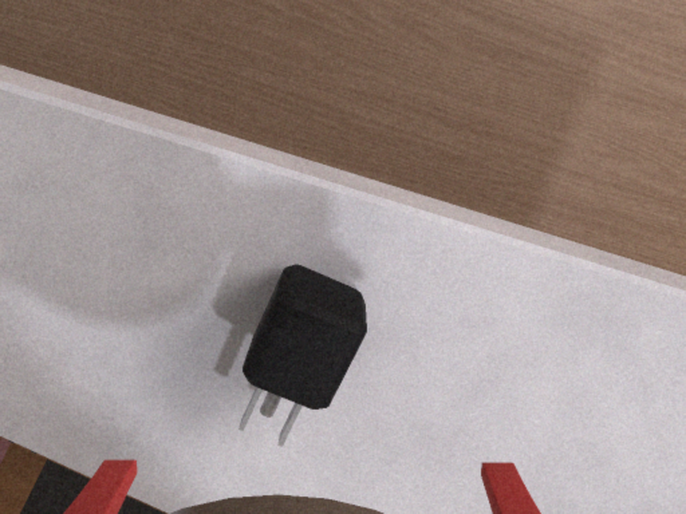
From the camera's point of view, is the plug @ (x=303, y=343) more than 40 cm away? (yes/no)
No.

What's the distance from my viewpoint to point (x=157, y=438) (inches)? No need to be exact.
9 in.

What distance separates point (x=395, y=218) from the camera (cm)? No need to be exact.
20 cm.

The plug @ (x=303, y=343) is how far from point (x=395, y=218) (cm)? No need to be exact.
5 cm.

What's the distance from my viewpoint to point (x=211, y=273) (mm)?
203 mm.

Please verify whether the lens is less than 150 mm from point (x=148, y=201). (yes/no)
No.

